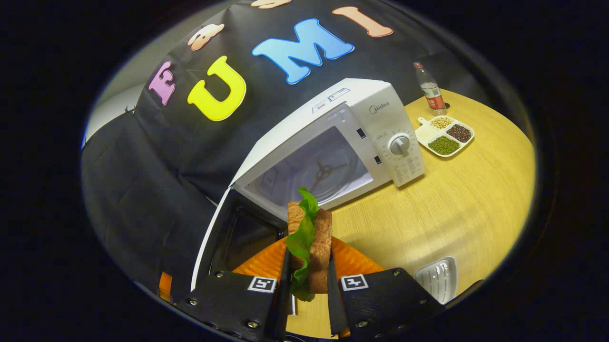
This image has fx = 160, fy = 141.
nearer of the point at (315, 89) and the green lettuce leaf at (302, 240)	The green lettuce leaf at (302, 240)
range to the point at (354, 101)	189 mm
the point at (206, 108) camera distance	537 mm
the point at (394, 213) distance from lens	272 mm
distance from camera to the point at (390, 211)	281 mm
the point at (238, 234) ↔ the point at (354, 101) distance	333 mm
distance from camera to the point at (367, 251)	251 mm
